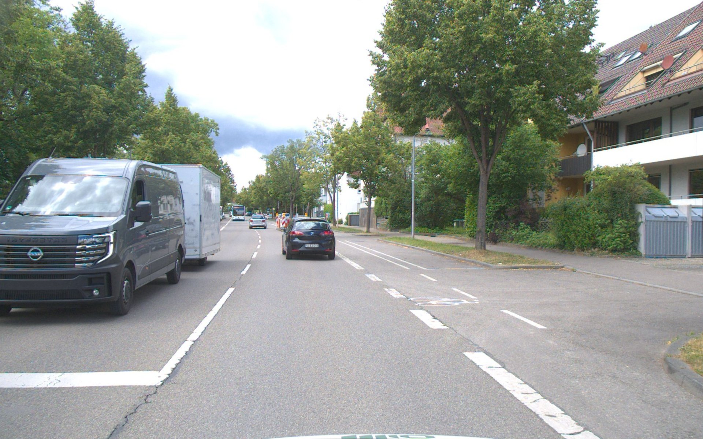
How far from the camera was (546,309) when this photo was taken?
32.5 ft

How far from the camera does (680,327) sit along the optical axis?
8.33 m

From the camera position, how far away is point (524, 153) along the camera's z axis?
2890cm

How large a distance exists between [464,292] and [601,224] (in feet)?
32.1

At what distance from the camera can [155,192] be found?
10872 millimetres

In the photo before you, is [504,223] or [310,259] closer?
[310,259]

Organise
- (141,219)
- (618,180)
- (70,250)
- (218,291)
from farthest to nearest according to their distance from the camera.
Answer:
(618,180) → (218,291) → (141,219) → (70,250)

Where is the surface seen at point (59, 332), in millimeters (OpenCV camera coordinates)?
(-3967, 1488, 7889)

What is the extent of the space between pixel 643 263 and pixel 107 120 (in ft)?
81.1

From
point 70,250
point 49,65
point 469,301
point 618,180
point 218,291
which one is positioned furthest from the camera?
point 618,180

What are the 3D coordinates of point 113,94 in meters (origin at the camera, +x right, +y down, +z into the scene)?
(-13.35, -6.33, 32.35)

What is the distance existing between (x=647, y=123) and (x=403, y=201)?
74.0 ft

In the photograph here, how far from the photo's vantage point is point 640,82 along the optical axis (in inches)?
1305

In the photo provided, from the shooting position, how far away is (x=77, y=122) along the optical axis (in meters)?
29.8

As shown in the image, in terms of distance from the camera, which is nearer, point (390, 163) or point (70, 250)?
point (70, 250)

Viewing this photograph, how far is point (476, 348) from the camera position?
6911 mm

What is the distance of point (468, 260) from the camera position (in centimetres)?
1992

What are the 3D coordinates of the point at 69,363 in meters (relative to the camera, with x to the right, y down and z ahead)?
(-3.01, 1.48, 6.20)

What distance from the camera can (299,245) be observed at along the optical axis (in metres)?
19.7

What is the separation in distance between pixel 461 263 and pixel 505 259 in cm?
167

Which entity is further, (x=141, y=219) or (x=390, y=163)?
(x=390, y=163)

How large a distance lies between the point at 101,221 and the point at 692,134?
2555cm

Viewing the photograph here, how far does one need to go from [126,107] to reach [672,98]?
27.1 metres
